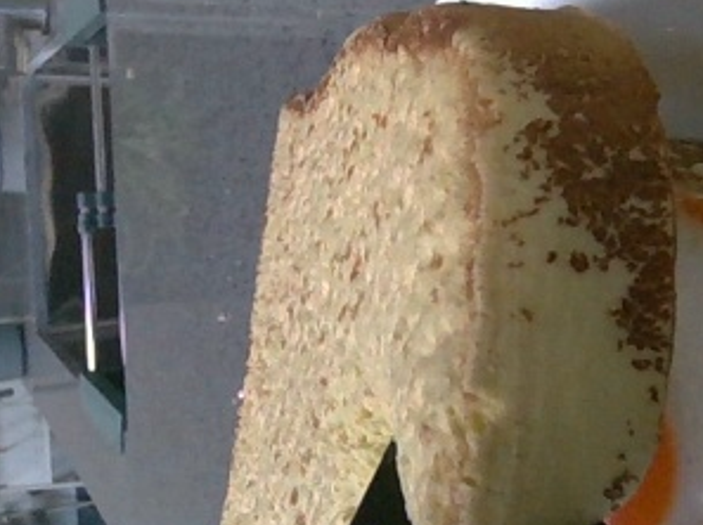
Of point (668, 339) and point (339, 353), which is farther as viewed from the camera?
point (339, 353)

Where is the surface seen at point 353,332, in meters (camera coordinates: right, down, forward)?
(0.000, 0.008, 0.114)

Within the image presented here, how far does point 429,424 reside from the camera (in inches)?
2.99

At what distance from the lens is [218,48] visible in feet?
1.513

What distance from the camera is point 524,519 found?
73mm

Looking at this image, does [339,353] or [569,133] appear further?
[339,353]

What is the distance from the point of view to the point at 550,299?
7.3 centimetres

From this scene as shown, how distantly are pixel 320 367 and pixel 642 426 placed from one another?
0.065 meters

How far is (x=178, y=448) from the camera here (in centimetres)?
58.8

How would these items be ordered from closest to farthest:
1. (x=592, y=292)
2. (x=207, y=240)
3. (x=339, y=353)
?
(x=592, y=292) → (x=339, y=353) → (x=207, y=240)

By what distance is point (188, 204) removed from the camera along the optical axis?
1.752ft

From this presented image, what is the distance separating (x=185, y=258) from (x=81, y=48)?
1.020 feet

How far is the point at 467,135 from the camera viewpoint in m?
0.077

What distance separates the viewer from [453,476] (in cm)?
7.3

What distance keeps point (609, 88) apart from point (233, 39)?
0.382 metres

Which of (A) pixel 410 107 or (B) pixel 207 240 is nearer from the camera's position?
(A) pixel 410 107

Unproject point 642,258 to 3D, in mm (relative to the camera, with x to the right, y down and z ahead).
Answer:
(23, 0, 74)

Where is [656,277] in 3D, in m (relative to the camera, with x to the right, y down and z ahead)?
(0.024, 0.001, 0.074)

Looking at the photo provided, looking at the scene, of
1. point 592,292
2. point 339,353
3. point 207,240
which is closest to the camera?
point 592,292

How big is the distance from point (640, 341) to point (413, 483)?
2.1 centimetres

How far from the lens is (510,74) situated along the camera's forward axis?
77 mm
